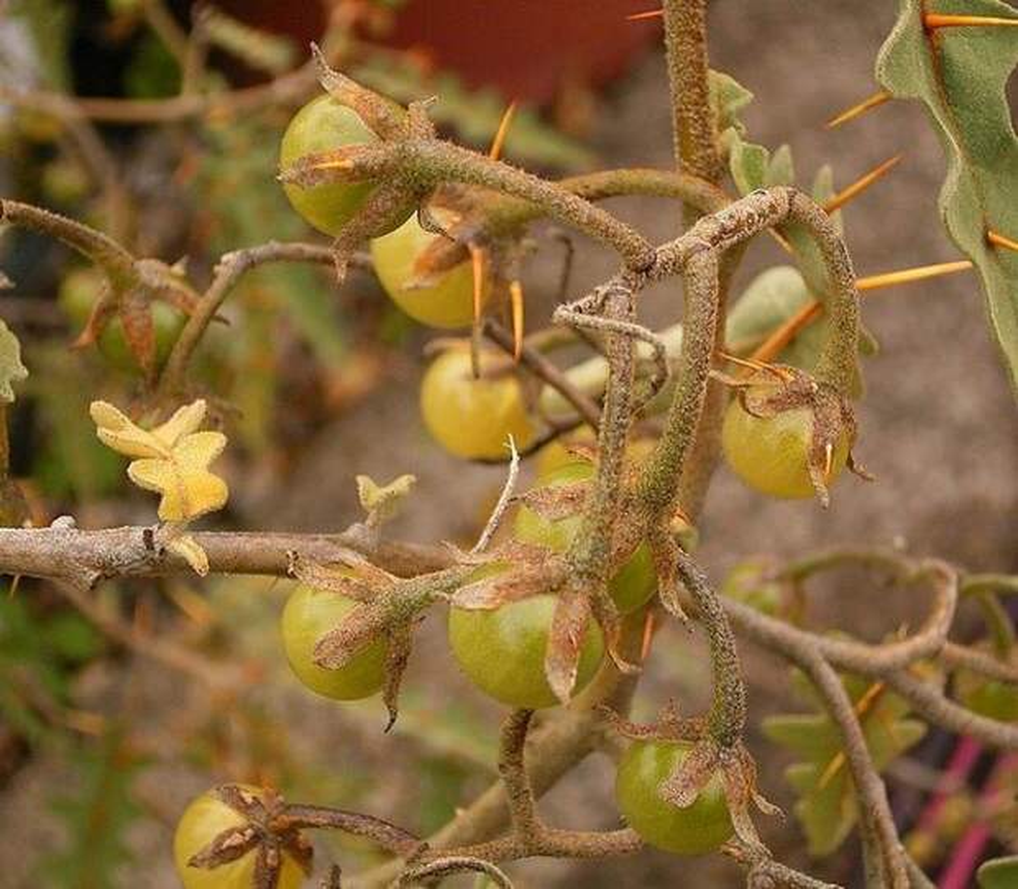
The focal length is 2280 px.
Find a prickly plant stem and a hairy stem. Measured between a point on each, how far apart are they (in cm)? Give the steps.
Prickly plant stem: pixel (609, 451), depth ≈ 25.5 cm
Hairy stem: pixel (522, 186), depth ≈ 27.1 cm
Gap across the image ≈ 3.3 cm
Depth gap = 27.1 - 25.5 = 1.6 cm
Straight-line distance = sqrt(gap across the image^2 + depth gap^2) = sqrt(3.3^2 + 1.6^2) = 3.7 cm
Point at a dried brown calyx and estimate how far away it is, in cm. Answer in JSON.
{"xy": [703, 766], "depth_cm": 28.3}
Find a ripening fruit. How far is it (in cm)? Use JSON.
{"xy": [516, 651], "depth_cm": 26.1}
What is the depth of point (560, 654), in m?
0.258
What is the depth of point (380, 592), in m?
0.282
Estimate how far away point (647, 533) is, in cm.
26.6
